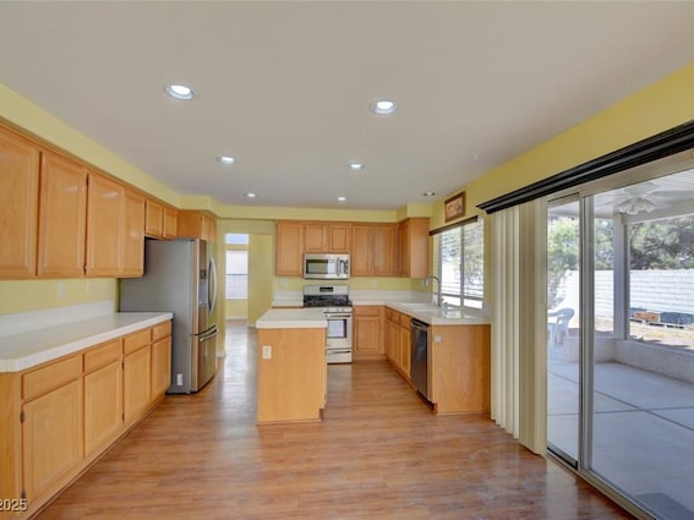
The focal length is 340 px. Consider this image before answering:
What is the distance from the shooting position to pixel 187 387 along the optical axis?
12.9 feet

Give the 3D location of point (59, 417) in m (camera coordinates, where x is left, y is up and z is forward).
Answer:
(1.79, -0.98, 2.14)

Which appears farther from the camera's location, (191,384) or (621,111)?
(191,384)

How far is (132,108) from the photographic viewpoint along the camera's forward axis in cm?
217

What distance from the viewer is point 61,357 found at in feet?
7.04

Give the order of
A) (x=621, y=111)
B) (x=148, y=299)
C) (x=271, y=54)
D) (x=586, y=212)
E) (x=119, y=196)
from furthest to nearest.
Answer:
(x=148, y=299), (x=119, y=196), (x=586, y=212), (x=621, y=111), (x=271, y=54)

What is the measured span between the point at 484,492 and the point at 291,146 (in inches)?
113

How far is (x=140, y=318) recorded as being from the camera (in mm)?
3374

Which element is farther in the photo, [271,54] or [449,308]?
[449,308]

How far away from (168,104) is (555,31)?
2.08 meters

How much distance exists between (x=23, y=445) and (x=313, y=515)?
1649 mm

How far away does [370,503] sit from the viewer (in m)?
2.11

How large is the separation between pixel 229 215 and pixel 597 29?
4.99 m

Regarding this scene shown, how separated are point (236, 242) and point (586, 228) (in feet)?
28.6

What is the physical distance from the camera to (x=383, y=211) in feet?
19.3

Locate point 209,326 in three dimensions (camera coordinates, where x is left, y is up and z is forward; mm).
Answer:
(1768, -852, 4422)

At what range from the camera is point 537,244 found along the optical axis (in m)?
2.72

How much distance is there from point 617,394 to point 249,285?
7.72 m

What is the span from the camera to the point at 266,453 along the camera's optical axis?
270 cm

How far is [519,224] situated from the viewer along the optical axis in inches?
115

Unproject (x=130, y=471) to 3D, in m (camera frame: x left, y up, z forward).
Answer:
(1.54, -1.50, 2.44)

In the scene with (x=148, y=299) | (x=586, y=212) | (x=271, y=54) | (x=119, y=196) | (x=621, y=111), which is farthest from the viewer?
(x=148, y=299)

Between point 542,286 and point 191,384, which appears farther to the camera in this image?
point 191,384
